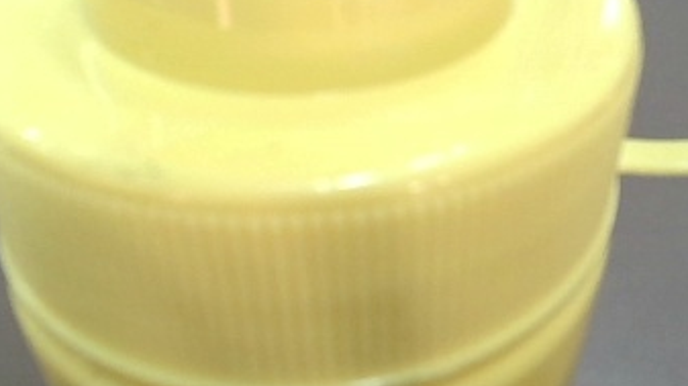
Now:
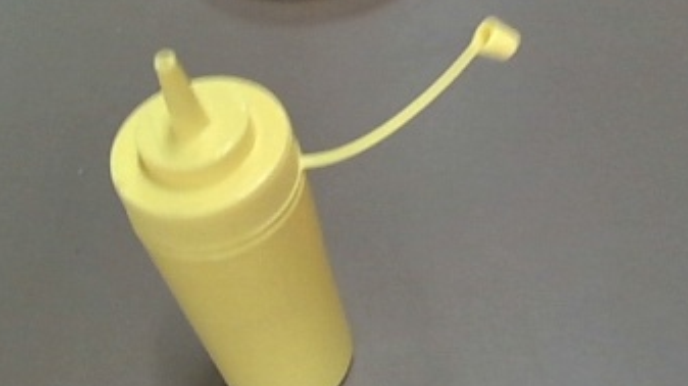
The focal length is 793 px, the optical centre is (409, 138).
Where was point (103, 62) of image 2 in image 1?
hidden
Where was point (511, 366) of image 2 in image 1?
out of view
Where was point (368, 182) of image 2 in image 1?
out of view
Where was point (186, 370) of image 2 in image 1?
out of view
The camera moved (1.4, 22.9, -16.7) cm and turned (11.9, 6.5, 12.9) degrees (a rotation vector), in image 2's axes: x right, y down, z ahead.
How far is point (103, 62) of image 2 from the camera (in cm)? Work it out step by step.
In image 1: hidden, so can't triangulate
Depth ≈ 53.5 cm
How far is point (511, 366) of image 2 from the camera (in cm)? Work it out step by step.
In image 1: out of view, so can't triangulate
Depth ≈ 37.3 cm
